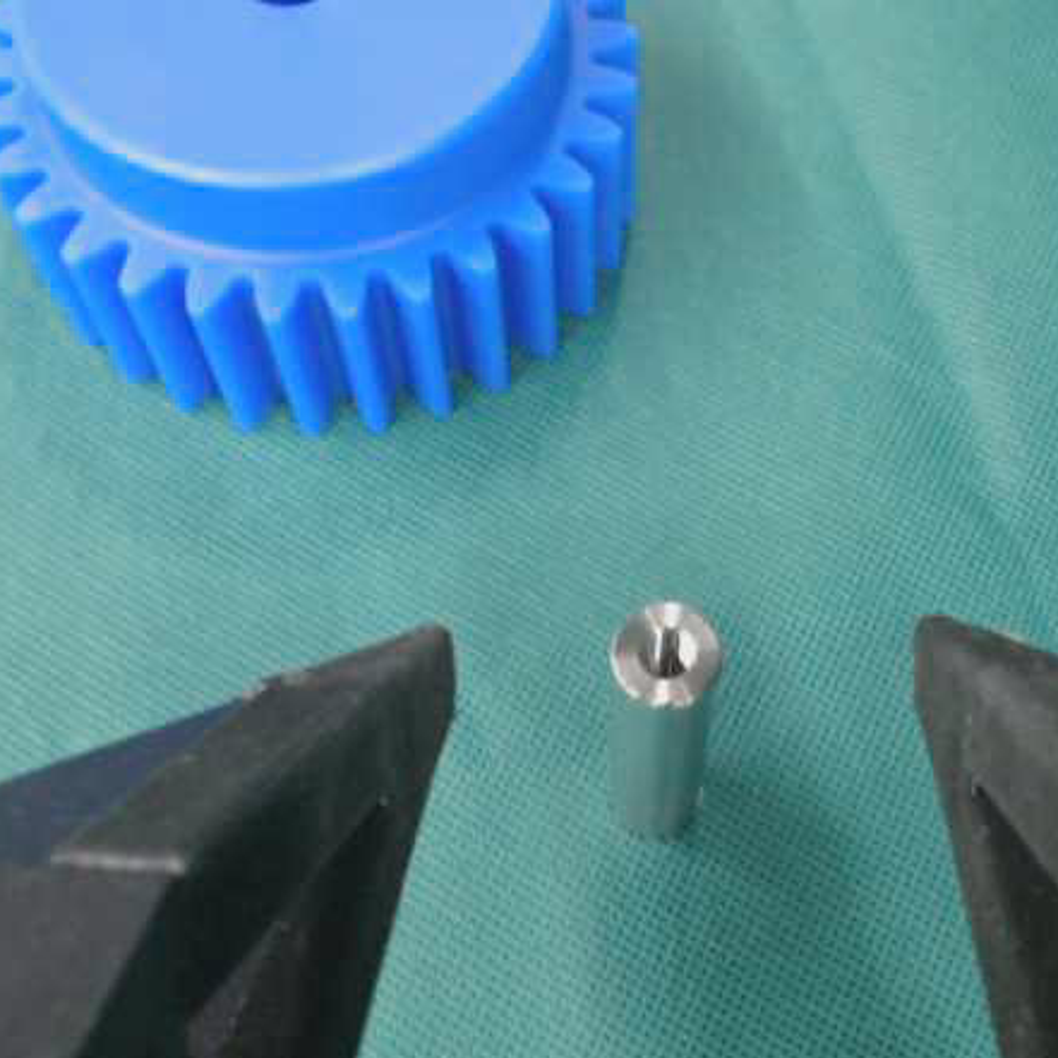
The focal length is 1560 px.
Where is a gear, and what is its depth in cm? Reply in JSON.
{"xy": [320, 178], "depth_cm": 15.5}
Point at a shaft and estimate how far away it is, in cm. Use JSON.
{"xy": [658, 718], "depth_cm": 15.3}
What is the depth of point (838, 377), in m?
0.191
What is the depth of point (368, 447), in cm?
18.5
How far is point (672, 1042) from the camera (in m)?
0.154
